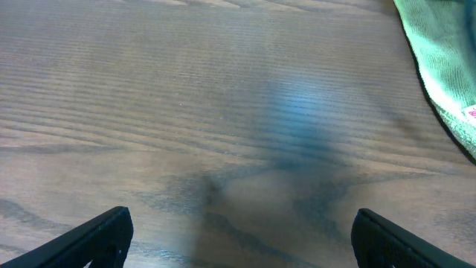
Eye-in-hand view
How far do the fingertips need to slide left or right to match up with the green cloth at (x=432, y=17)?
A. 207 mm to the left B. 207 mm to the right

B

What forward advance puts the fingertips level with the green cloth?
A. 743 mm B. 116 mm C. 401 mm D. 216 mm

D

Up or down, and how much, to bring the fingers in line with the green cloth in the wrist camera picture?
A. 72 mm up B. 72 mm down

A

